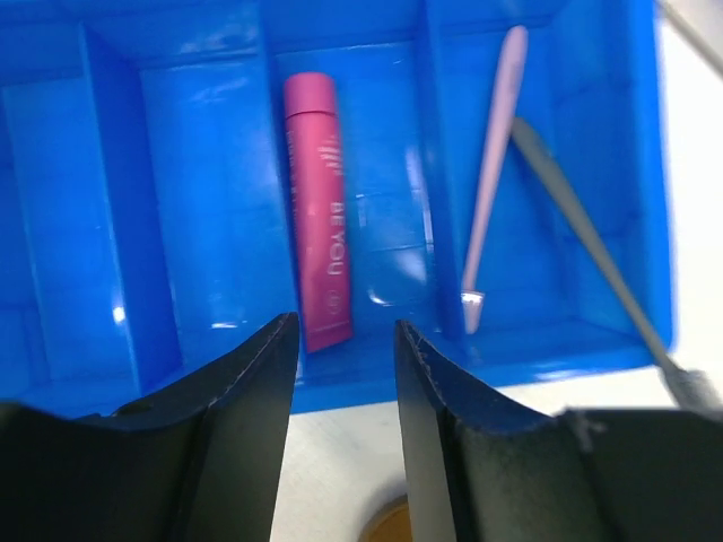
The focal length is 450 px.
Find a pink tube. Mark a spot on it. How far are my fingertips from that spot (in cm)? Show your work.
Where the fingertips would meet: at (344, 327), depth ≈ 14.9 cm
Pink tube: at (316, 215), depth ≈ 24.1 cm
Ahead = object depth - fingertip depth = 24.1 - 14.9 = 9.2 cm
Right of the fingertips ≈ -1.8 cm
Down from the fingertips ≈ -5.0 cm
Total distance = √(ahead² + right² + down²) = √(9.2² + (-1.8)² + (-5.0)²) = 10.6 cm
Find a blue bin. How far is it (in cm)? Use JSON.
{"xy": [181, 203], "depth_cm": 27.1}
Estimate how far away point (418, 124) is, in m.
0.268
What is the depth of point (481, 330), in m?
0.271
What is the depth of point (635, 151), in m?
0.200
